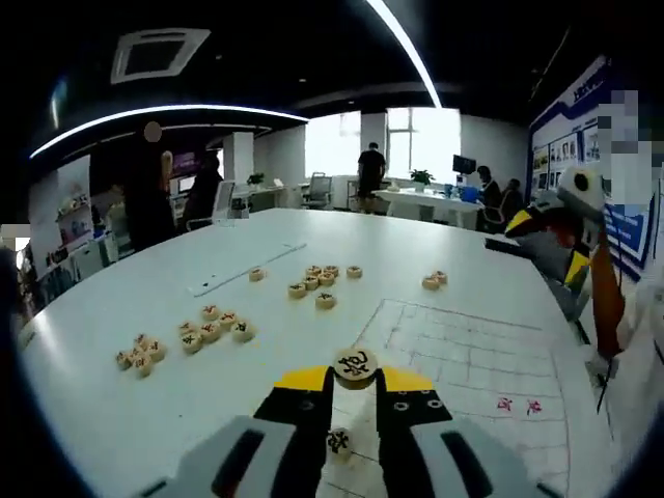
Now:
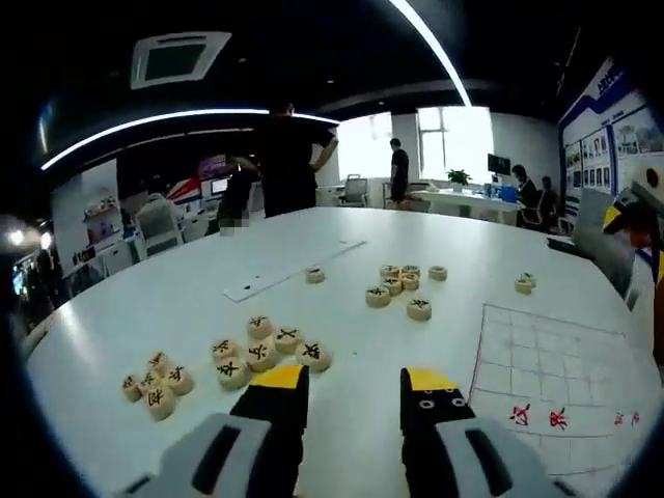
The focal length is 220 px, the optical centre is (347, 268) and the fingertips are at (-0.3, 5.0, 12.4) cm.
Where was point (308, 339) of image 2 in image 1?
[240, 319]
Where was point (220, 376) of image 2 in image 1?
[183, 344]
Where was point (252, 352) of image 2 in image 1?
[204, 328]
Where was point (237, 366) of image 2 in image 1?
[194, 338]
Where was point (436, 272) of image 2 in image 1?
[352, 271]
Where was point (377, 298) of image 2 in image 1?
[295, 292]
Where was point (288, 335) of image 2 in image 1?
[229, 317]
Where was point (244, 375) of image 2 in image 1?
[198, 342]
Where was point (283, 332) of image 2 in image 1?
[226, 315]
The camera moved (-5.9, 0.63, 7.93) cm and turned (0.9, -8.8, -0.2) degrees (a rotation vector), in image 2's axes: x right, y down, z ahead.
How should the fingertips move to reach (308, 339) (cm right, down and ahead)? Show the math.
Match in image 1: (240, 319)
Lens distortion: too large to triangulate
Estimated depth ~ 19.1 cm
Right of the camera ~ -3.6 cm
Down from the camera ~ 6.5 cm
From the fingertips = (right, down, depth) - fingertips = (-3.6, 6.5, 19.1) - (-0.3, 5.0, 12.4) = (-3.3, 1.5, 6.7) cm
Is that point where the fingertips would close? no
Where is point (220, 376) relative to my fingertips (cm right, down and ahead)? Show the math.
Match in image 1: (183, 344)
Lens distortion: too large to triangulate
Estimated depth ~ 13.3 cm
Right of the camera ~ -9.7 cm
Down from the camera ~ 8.3 cm
From the fingertips = (right, down, depth) - fingertips = (-9.7, 8.3, 13.3) - (-0.3, 5.0, 12.4) = (-9.4, 3.3, 0.9) cm
Is that point where the fingertips would close? no
